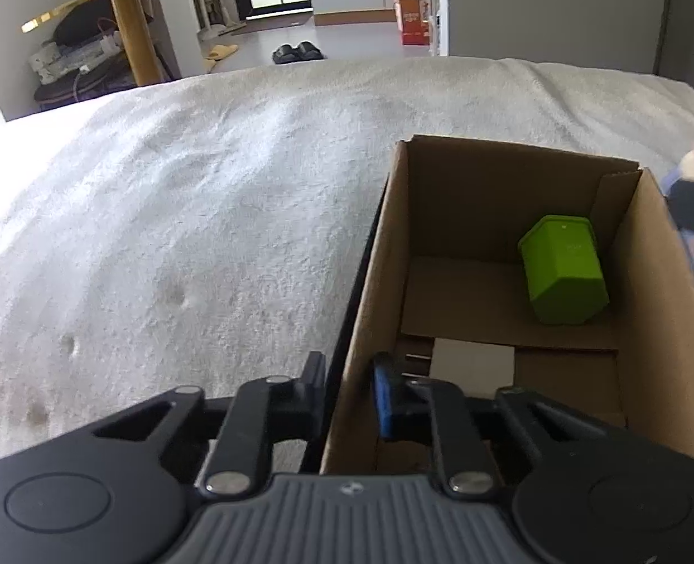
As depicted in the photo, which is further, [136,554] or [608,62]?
[608,62]

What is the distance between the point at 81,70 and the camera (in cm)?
100.6

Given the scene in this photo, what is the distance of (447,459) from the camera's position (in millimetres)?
67

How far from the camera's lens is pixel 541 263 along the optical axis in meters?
0.212

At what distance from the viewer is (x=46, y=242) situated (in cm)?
36.1

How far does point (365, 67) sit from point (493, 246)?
438mm

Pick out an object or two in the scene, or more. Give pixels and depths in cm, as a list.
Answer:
- white charger [473, 365]: 19.8 cm
- green hexagonal pot [565, 270]: 19.5 cm

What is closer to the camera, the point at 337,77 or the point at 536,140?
the point at 536,140

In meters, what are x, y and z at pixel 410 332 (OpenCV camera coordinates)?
(0.036, 0.029, 0.230)

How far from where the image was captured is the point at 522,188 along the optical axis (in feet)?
0.702

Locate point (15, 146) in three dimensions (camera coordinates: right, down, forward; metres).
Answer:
(-0.675, -0.264, 0.605)

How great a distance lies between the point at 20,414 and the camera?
0.229 meters

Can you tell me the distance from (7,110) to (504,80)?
1.548m

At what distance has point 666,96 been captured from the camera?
0.431 m

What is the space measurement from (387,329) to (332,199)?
18.2 cm

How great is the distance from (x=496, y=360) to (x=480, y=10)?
4.645 feet

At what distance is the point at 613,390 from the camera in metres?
0.192

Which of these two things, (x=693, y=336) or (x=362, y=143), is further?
(x=362, y=143)
